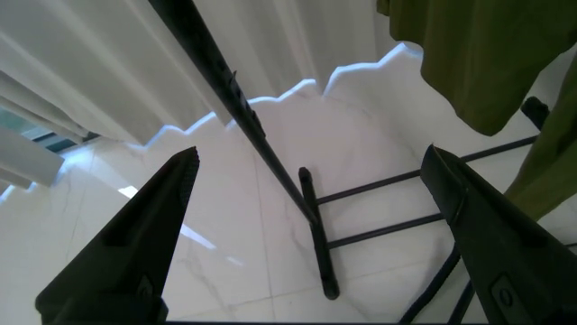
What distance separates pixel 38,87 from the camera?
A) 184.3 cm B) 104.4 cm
B

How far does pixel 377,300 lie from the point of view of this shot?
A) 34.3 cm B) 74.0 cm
B

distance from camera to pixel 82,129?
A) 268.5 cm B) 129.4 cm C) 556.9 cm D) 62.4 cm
B

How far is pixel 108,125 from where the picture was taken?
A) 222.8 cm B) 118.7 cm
B

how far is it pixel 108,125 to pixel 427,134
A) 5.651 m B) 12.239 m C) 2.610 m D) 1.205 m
D

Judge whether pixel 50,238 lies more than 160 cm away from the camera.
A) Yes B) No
B

